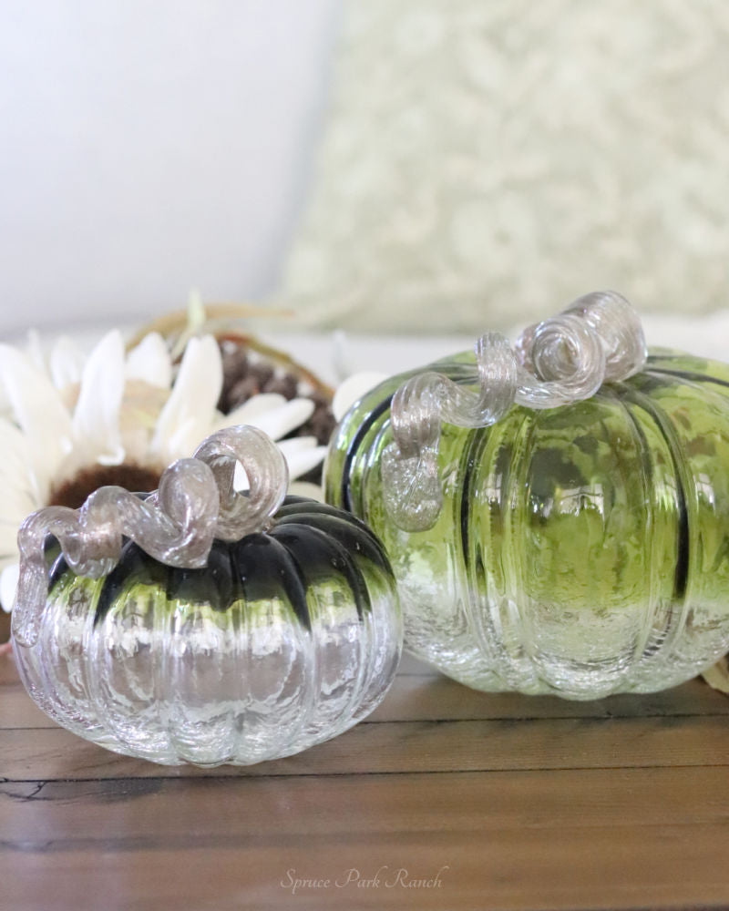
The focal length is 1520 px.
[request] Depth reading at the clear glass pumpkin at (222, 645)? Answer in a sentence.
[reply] It's roughly 480 millimetres from the lens.
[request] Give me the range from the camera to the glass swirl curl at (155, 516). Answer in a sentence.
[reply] The glass swirl curl at (155, 516) sits about 482 millimetres away.
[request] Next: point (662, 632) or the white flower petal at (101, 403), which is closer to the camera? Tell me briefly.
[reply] Should be point (662, 632).
